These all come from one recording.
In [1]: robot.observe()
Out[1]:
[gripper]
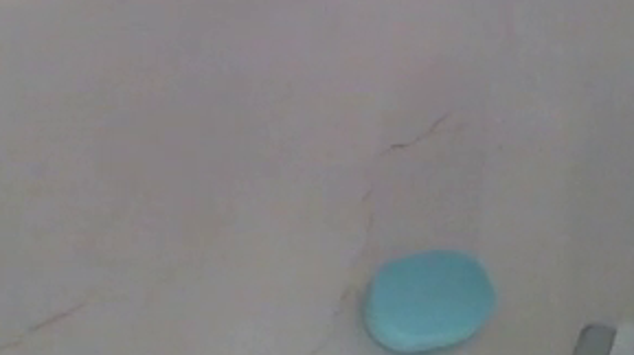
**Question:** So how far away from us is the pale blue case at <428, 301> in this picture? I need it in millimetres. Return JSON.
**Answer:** {"estimate_mm": 386}

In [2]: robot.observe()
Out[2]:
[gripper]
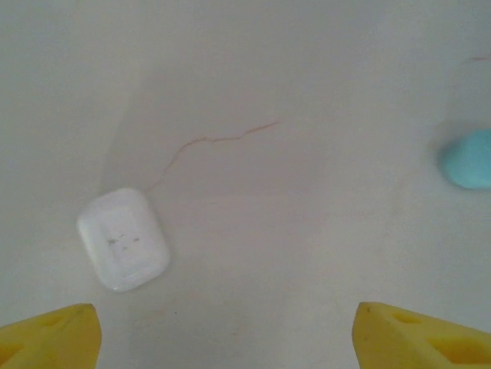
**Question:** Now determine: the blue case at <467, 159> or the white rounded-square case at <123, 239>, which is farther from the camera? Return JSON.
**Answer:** {"estimate": "blue case"}

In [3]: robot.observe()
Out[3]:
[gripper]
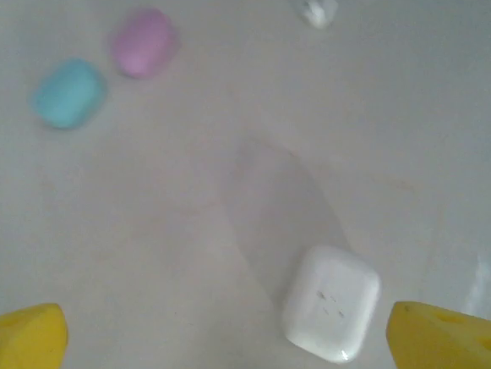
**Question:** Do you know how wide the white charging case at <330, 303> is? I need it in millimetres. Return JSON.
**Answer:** {"estimate_mm": 49}

